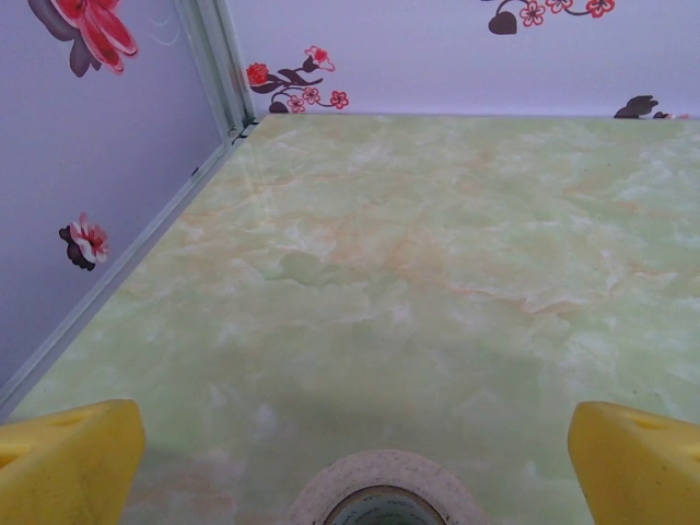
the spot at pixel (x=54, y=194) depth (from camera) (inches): 11.9
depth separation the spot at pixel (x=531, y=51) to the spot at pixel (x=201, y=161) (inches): 2.9
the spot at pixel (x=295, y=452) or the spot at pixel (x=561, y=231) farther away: spot at pixel (x=561, y=231)
